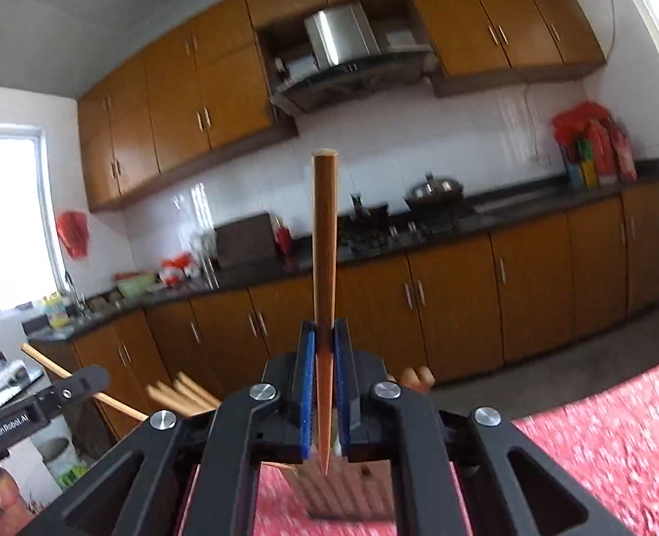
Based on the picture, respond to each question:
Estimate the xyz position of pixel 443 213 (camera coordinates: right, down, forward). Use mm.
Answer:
(569, -265, 1524)

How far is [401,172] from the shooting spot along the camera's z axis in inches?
71.52

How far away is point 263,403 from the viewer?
2.97 inches

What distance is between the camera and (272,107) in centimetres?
152.7

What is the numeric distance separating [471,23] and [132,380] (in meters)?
2.678

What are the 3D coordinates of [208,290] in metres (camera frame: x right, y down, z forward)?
(-0.622, 0.119, 1.587)

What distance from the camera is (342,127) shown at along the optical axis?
1.830 m

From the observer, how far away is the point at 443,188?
4.709 ft

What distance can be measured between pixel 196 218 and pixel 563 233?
2.255m

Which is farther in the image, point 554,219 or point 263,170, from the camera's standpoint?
point 263,170

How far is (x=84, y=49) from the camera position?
1.422 meters

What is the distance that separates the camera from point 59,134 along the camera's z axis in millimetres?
1627

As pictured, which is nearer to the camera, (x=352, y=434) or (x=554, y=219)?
(x=352, y=434)

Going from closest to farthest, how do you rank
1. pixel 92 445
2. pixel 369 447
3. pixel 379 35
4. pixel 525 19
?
pixel 369 447 < pixel 525 19 < pixel 92 445 < pixel 379 35

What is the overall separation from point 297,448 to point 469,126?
6.621 ft

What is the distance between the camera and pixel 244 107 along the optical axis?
60.61 inches

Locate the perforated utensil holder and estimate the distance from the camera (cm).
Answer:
[345,488], 28.6 cm

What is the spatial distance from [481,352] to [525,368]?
0.286m
